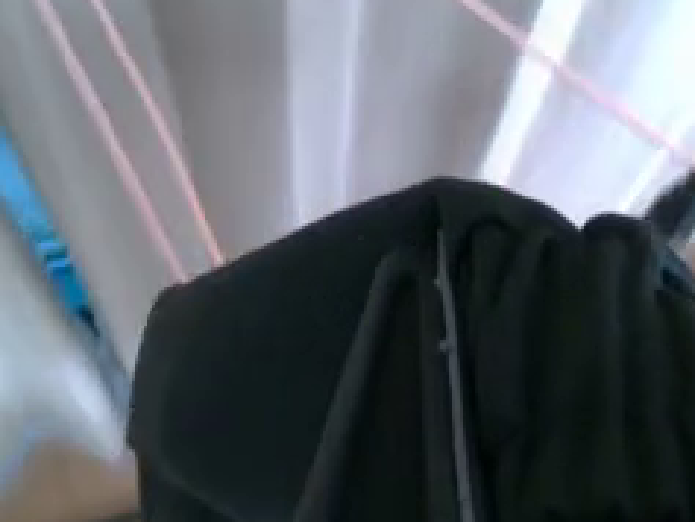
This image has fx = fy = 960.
The depth of pixel [36, 379] is 109.3 centimetres.
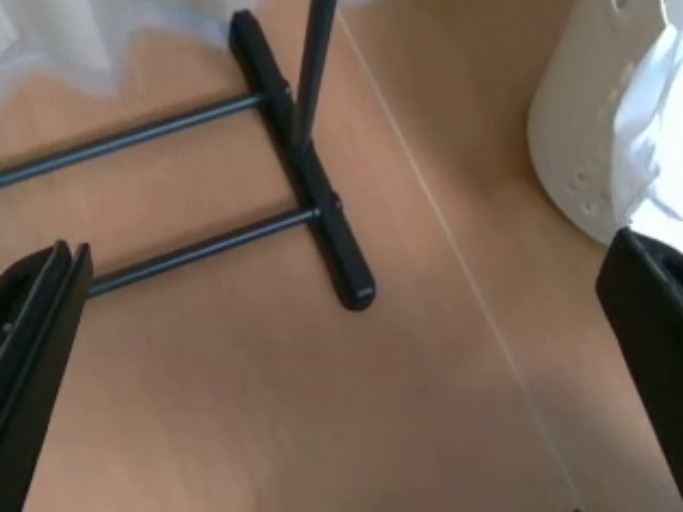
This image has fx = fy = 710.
The depth of pixel [634, 107] is 58.4 centimetres.
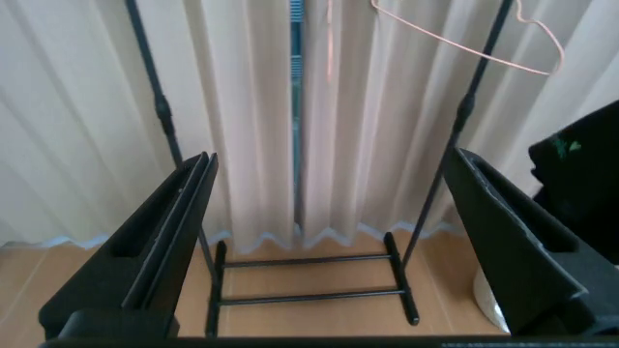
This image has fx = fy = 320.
The depth of pixel [56, 127] is 99.1 centimetres.
